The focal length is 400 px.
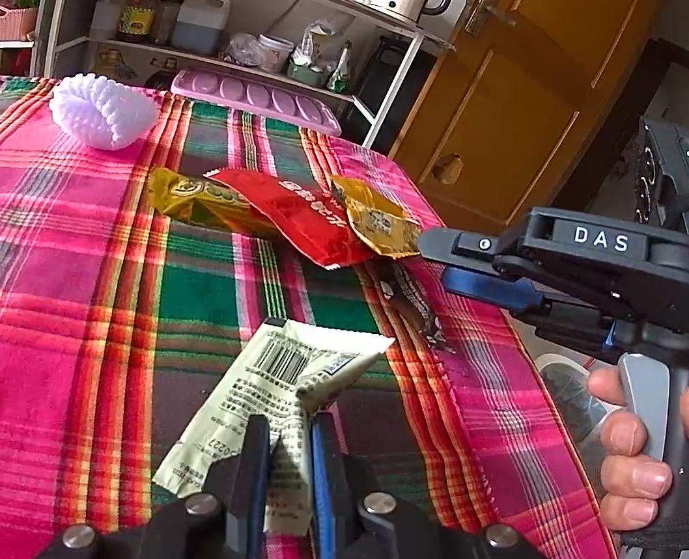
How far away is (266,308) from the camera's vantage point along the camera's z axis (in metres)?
0.191

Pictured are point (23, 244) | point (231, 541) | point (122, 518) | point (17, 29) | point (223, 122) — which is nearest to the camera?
point (231, 541)

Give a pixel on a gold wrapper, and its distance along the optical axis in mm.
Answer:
(196,201), 178 mm

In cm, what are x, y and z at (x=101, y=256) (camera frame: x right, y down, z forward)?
(-11.5, -1.4, 16.7)

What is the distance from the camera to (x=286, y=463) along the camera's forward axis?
104 millimetres

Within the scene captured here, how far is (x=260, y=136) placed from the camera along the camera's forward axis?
1.177 ft

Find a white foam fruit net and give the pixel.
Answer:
[103, 111]

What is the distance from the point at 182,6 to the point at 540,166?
145.2 centimetres

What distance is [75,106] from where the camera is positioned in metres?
0.205

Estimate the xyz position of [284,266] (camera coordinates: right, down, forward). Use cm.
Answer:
(-3.3, -0.7, 22.3)

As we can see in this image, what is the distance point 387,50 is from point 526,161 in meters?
0.685

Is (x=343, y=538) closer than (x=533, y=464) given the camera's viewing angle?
Yes

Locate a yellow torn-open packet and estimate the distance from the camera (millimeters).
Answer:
[378, 224], 245 millimeters

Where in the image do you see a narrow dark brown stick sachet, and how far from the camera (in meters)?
(414,305), 0.231 meters

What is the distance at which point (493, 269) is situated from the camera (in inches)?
6.76

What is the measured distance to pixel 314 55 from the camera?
1.222 meters

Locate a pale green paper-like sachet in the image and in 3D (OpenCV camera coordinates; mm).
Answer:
[274,390], at (-23, 36, 126)

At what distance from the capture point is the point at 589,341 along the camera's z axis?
0.196 m

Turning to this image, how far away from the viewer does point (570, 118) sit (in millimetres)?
1345

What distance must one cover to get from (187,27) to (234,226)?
127.0 centimetres

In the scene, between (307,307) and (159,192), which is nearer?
(159,192)

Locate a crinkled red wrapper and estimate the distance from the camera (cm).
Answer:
[294,217], 20.6 cm

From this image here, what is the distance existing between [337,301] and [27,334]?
0.509 ft
